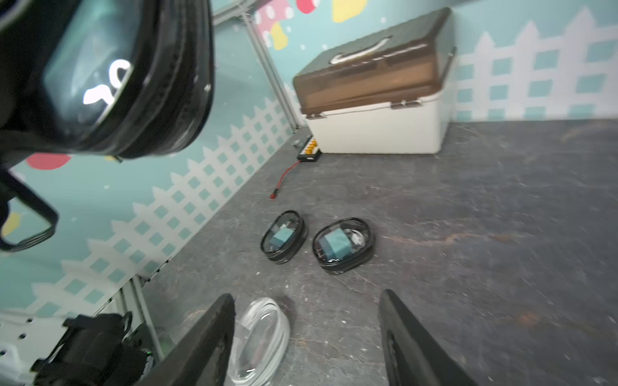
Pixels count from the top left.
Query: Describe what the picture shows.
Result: A gripper's dark fingers reach over a dark grey surface holding coiled black cables, a coiled white cable and a white box with a brown lid, with a pale blue picket-fence pattern behind.
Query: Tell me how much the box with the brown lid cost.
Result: Can't tell from the photo.
Query: Range to the point near x=283, y=235?
Result: 0.441 m
Query: From the camera's point of view, is pixel x=300, y=317 more than 0.2 m away?
Result: Yes
Query: Which of pixel x=282, y=253 and pixel x=557, y=317 is at the front, depth-wise?
Result: Pixel x=557, y=317
